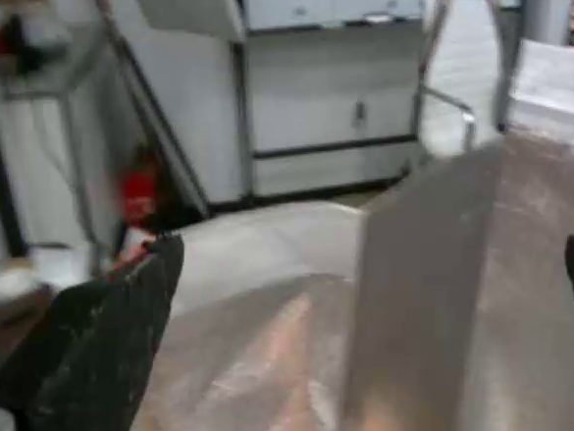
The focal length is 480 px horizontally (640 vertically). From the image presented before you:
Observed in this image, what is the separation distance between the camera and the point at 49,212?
67.74 inches

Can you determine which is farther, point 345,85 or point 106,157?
point 345,85

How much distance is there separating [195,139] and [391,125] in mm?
1238

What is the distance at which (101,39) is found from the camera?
7.839 ft

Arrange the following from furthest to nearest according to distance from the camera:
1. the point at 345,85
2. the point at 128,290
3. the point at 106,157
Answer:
the point at 345,85 → the point at 106,157 → the point at 128,290

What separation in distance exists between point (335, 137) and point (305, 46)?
0.470 m

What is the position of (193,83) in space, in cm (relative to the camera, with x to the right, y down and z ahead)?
(-50.3, -54.6, 275.5)

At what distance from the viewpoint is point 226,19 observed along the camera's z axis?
1557 millimetres

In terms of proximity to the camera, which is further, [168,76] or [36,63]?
[168,76]

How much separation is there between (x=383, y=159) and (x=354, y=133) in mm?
256

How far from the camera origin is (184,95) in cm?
276.2

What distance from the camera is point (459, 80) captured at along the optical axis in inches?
90.44

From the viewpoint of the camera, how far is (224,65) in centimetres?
273.9

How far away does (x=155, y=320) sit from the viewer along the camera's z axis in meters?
0.113

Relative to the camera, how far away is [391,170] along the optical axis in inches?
124.79

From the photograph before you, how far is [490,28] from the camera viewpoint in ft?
7.801

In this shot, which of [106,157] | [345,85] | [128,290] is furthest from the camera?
[345,85]

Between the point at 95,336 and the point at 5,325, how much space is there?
40.53 inches

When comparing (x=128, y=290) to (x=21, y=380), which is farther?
(x=128, y=290)

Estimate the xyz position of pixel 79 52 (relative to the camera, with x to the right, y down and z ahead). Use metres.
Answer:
(-0.839, -0.500, 2.096)

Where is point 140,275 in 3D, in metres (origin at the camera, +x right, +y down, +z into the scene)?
(-0.031, 0.010, 0.107)

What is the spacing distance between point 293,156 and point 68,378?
9.671 ft

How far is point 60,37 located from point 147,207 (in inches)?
28.99
